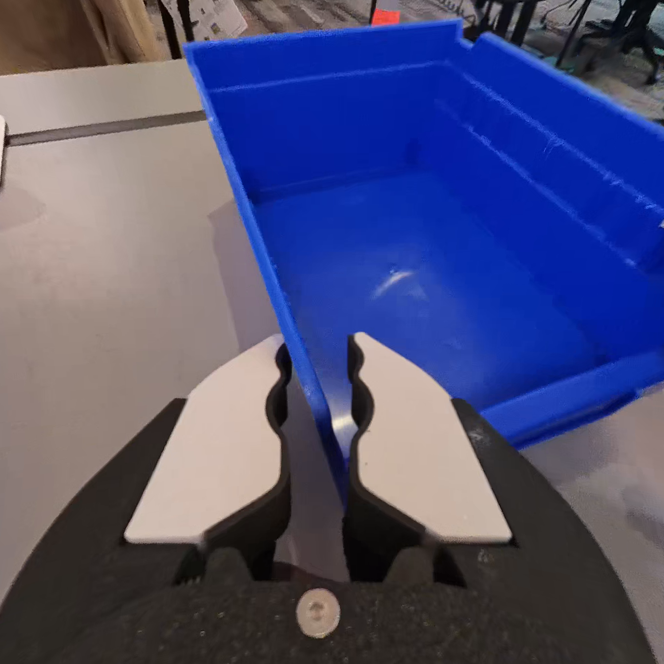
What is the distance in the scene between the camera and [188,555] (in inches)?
2.22

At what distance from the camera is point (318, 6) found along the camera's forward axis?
3327mm

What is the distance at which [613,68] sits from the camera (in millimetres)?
2752

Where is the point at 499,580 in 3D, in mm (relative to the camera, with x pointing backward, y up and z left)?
(-53, -39, -26)

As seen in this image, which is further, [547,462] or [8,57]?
[8,57]

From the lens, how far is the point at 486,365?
224mm

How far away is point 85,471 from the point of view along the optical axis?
0.569 ft

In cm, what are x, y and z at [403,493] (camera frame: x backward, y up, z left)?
(-6.7, -3.2, -1.4)

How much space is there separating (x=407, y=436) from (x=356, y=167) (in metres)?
0.318

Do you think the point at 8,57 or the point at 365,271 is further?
the point at 8,57

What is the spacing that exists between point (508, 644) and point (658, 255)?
0.226m

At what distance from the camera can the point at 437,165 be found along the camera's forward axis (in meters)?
0.344

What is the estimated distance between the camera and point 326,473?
0.180m

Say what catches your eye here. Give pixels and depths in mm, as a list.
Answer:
- empty blue plastic bin [312,132]: 312 mm
- grey table [82,307]: 240 mm

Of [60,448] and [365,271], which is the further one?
[365,271]

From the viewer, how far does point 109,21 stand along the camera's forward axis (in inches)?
47.81

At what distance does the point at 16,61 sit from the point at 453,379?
1748mm

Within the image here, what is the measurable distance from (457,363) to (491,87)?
204 millimetres
